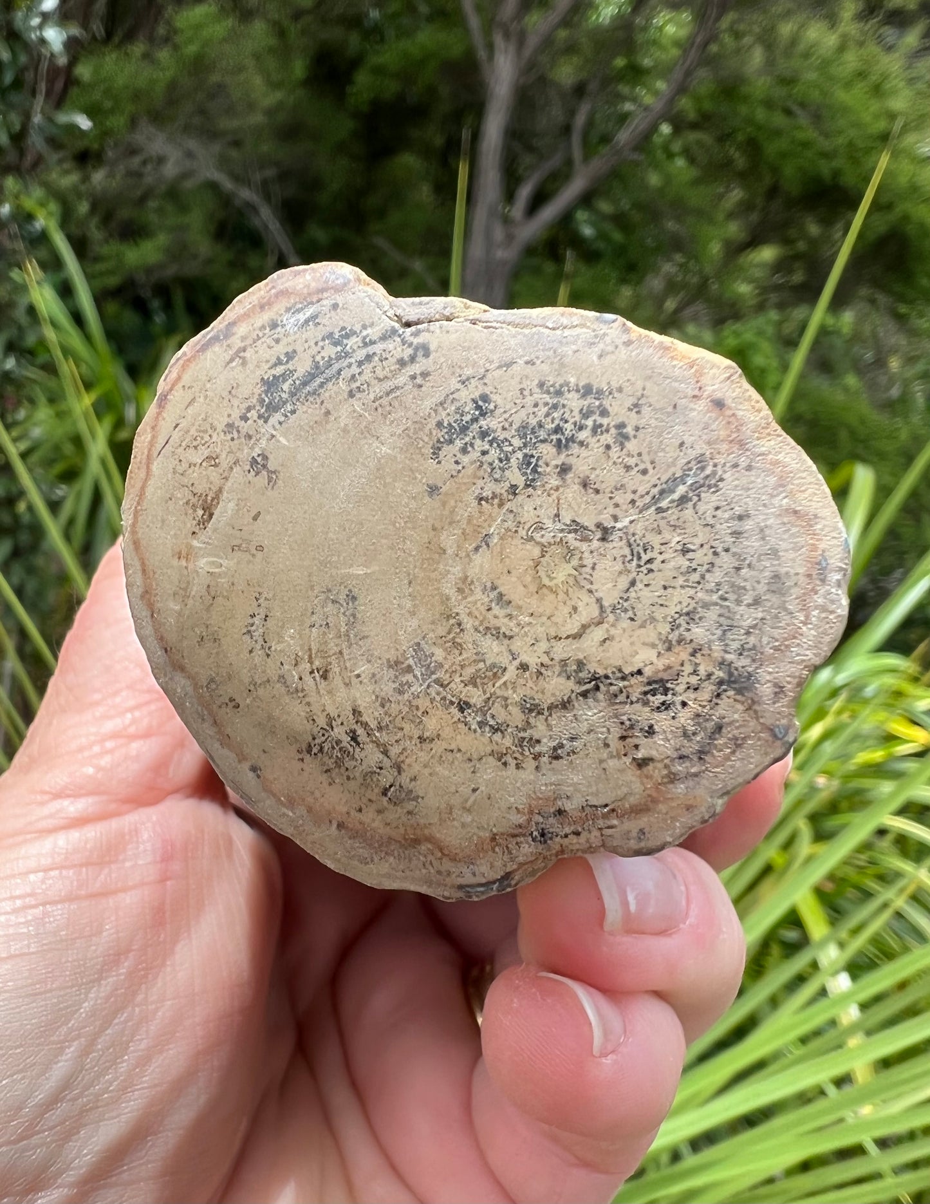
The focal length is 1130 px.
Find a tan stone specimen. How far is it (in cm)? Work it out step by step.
Position in the image: (473, 577)
Opposite edges: (130, 492), (816, 661)
Size in the image = sqrt((816 - 130)^2 + (661 - 492)^2) = 707 px
Real size: about 8.0 cm
Depth = focal length * real size / size in the image = 1130 * 8.0 / 707 = 12.8 cm
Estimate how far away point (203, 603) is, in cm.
13.2
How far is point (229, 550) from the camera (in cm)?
13.1
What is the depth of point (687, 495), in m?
0.126
